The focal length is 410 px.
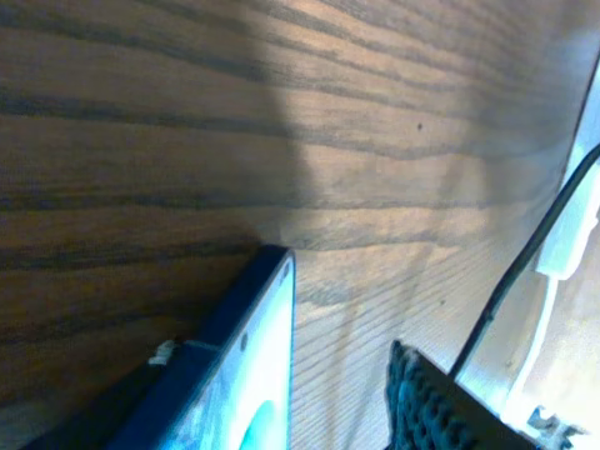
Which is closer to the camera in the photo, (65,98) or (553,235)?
(65,98)

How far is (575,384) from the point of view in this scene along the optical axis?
760 millimetres

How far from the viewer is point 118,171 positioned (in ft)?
0.241

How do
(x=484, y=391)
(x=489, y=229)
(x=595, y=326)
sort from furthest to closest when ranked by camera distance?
(x=595, y=326) → (x=484, y=391) → (x=489, y=229)

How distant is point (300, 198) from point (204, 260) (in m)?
0.033

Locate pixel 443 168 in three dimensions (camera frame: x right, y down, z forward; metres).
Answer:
(0.061, -0.024, 0.175)

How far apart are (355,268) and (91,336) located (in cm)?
9.1

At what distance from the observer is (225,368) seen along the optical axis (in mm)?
74

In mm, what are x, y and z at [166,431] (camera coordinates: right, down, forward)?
(-20, 31, 60)

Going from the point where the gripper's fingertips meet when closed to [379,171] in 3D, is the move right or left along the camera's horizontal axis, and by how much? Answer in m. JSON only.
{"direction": "right", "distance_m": 0.030}

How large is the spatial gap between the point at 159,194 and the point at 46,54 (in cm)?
3.0

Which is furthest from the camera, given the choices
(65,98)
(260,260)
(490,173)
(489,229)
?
(489,229)

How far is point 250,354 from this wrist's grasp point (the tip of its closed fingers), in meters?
0.013

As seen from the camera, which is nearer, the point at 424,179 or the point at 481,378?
the point at 424,179

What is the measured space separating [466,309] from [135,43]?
251 mm

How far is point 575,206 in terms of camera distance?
34.8cm

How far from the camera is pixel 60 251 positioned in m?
0.070

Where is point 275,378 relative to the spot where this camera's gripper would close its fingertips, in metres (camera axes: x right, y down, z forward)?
(-0.003, 0.007, 0.012)

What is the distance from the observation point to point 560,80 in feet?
0.883

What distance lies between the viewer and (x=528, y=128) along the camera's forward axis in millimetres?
247

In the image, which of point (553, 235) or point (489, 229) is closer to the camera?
point (489, 229)

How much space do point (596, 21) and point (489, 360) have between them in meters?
0.273

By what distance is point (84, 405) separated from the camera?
3.22 inches

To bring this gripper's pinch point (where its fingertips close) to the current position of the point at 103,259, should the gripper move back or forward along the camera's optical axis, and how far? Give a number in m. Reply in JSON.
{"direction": "back", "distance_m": 0.019}

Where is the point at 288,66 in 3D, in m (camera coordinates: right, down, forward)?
(-0.003, -0.037, 0.096)

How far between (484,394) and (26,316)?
40.6 cm

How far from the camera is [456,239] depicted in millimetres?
212
